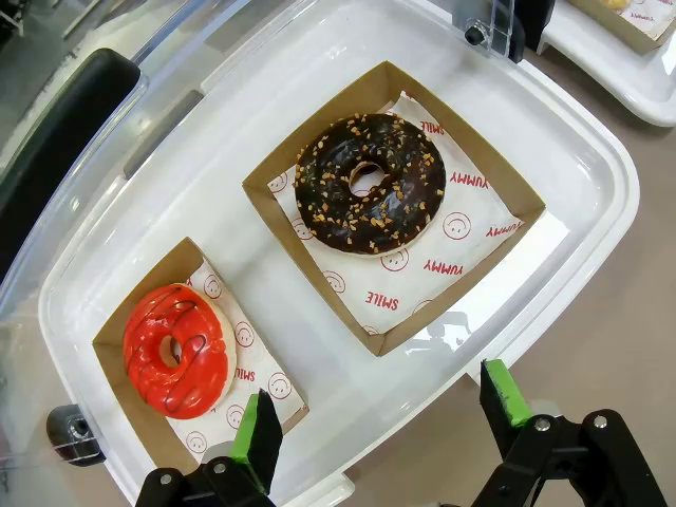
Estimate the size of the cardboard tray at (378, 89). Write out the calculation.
Actual size ≈ 14.8 cm
Edge pixels: (316, 113), (467, 290)
Size in pixels = √((467 − 316)² + (290 − 113)²) = 233 px
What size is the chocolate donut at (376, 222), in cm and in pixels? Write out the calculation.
Actual size ≈ 9.2 cm
Edge pixels: (295, 184), (444, 184)
Size in pixels = 444 − 295 = 149 px
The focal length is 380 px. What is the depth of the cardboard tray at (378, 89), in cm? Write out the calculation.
Depth = focal length × actual size ÷ size in pixels = 380 × 14.8 ÷ 233 = 24.1 cm
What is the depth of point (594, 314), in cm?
21.3
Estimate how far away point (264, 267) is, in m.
0.263
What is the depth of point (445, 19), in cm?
24.4
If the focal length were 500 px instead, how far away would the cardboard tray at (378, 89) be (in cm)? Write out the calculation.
Depth = focal length × actual size ÷ size in pixels = 500 × 14.8 ÷ 233 = 31.8 cm
